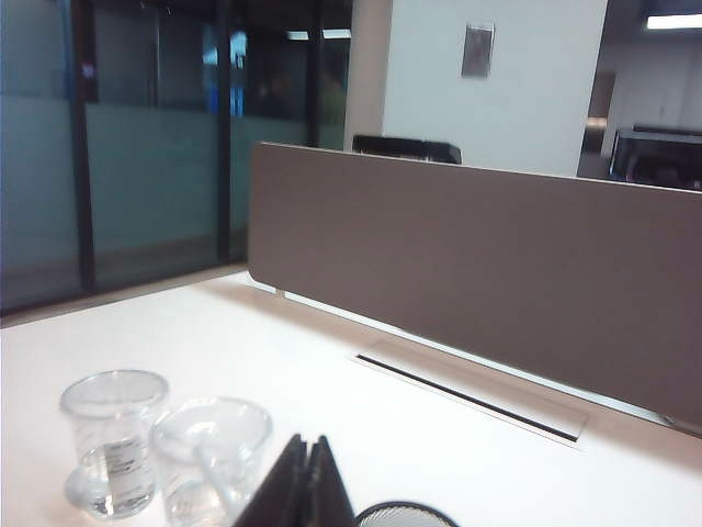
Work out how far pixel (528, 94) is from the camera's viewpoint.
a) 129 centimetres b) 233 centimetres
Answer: b) 233 centimetres
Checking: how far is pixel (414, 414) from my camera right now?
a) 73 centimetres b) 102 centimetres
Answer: a) 73 centimetres
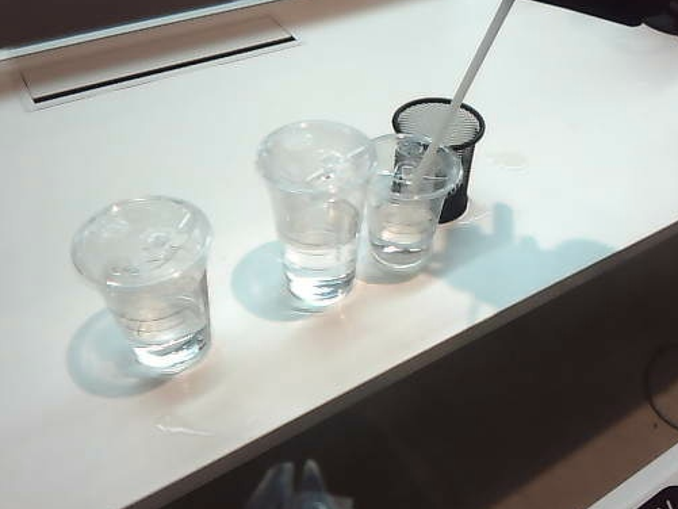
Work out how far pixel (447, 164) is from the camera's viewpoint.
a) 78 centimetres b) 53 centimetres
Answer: b) 53 centimetres
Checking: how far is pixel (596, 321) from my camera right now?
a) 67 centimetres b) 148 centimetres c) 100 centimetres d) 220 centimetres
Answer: b) 148 centimetres
